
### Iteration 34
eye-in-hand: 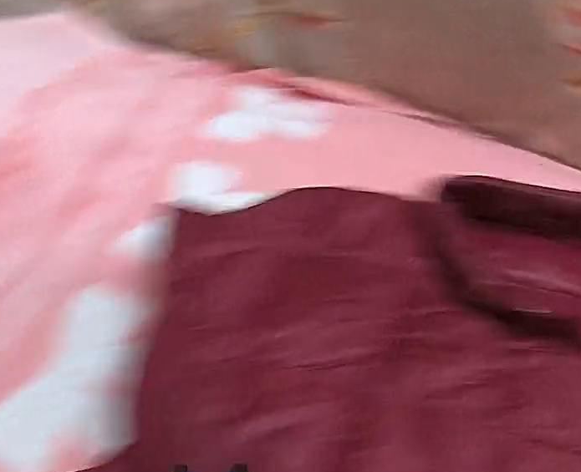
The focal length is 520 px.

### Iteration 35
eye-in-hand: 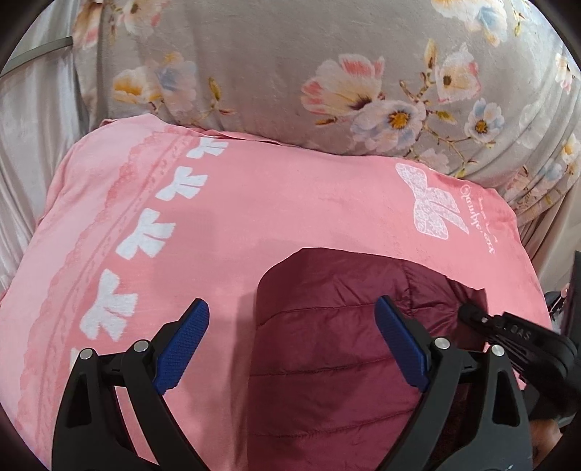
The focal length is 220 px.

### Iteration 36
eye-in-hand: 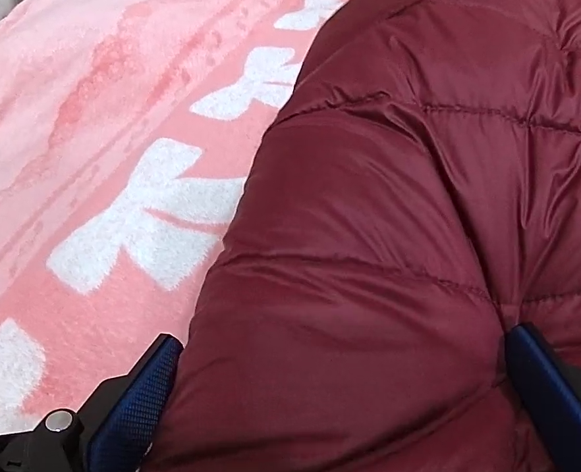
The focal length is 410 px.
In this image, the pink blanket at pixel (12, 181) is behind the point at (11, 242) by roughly 54 millimeters.
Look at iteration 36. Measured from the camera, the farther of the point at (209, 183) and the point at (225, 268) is the point at (209, 183).
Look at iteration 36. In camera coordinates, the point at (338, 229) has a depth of 104 millimeters.
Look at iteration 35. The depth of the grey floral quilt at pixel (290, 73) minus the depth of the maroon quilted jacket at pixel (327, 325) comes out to 225 millimeters.
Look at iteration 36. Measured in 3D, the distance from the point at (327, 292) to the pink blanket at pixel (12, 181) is 299 millimeters.
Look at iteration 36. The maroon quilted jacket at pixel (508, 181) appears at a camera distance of 107 millimeters.
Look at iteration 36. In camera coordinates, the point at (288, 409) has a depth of 85 millimeters.
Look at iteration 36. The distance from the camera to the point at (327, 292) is 97 millimeters.
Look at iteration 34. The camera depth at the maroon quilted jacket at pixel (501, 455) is 198 millimeters.
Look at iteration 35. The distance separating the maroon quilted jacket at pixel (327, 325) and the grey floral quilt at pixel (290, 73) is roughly 490 millimeters.
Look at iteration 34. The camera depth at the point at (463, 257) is 293 millimeters.
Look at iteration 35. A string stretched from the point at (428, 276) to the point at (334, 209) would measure 273 millimeters.
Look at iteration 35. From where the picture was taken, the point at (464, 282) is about 362 millimeters away.
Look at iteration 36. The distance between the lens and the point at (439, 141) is 111 millimeters.
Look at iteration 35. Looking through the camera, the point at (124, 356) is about 55 millimeters away.
